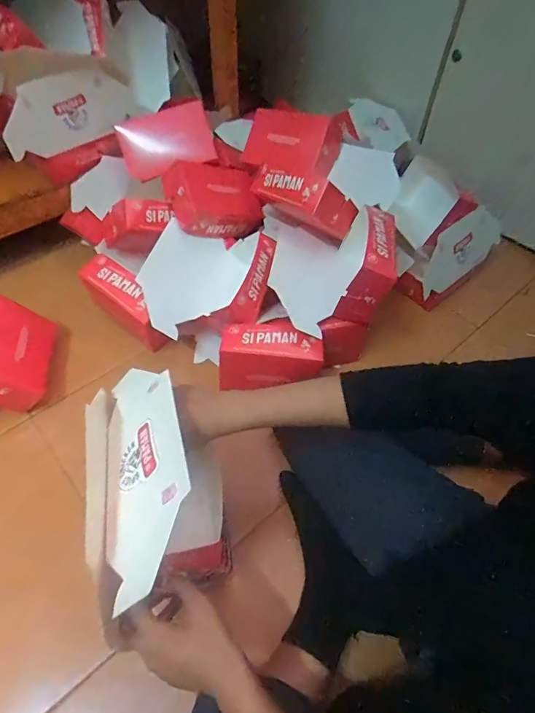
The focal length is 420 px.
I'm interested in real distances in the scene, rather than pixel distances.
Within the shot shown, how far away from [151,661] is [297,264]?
2.312ft

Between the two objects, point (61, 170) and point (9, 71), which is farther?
point (61, 170)

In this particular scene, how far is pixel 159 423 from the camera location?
45.5 centimetres

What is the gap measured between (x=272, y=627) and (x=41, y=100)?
96.0 centimetres

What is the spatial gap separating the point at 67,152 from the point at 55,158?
0.096 ft

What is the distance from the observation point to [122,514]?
0.423 metres

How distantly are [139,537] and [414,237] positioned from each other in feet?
3.208

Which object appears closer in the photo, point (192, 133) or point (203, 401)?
point (203, 401)

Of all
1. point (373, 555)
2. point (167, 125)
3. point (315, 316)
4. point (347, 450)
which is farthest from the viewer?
point (315, 316)

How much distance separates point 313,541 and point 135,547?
265 millimetres

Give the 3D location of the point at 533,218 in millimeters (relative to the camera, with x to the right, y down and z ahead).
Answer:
(732, -381, 1155)

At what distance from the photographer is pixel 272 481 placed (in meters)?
0.767

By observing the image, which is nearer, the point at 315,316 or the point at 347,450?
the point at 347,450

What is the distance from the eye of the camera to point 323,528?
0.568m

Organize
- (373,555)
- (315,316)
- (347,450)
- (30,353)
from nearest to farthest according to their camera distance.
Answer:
(373,555) → (347,450) → (30,353) → (315,316)

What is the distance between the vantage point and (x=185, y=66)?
39.71 inches

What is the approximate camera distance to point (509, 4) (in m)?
0.653

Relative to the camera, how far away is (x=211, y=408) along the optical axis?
467mm

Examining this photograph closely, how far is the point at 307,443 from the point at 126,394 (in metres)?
0.266

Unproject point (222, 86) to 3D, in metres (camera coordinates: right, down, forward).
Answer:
(-0.110, -0.665, 1.033)

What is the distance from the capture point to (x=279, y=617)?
0.558 m

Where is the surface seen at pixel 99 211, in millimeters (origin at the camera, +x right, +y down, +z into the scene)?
(-334, -289, 832)

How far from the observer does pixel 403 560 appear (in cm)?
49.2
